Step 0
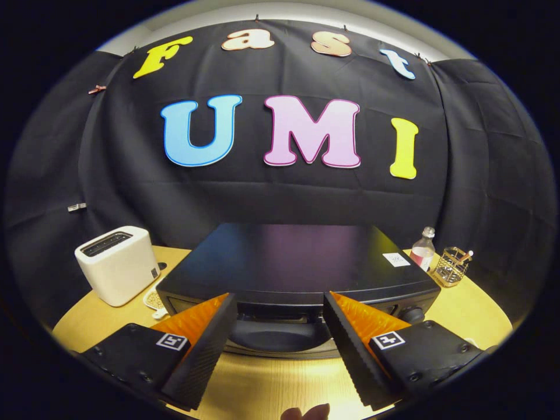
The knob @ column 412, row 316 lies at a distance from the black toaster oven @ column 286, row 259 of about 19 cm.
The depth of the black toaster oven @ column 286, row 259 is 24 cm.
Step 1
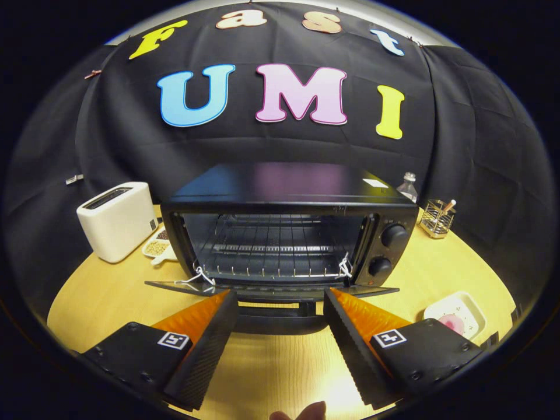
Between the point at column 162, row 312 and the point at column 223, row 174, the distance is 31 cm.
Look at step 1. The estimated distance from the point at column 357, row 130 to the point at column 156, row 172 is 90 cm.
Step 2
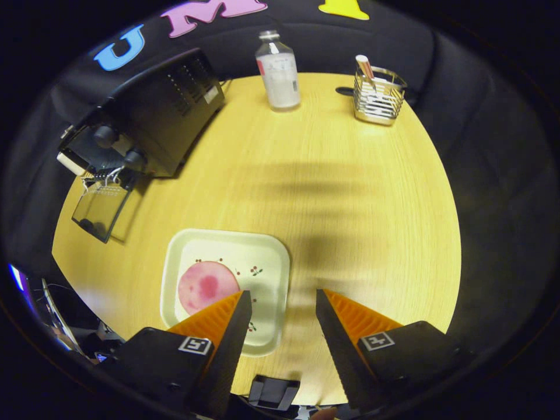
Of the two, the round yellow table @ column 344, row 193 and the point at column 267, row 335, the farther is the round yellow table @ column 344, row 193.
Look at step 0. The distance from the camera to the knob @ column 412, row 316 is 15 cm.
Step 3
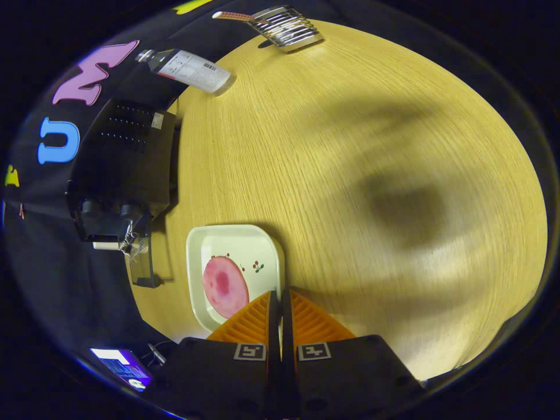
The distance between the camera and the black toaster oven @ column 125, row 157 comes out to 21 cm.
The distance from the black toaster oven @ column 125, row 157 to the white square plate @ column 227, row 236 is 22 cm.
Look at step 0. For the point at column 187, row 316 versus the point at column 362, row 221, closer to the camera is the point at column 187, row 316.
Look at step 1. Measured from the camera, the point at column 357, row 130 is 70 cm away.
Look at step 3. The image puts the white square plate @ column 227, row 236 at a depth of 20 cm.
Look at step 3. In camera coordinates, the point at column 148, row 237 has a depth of 28 cm.
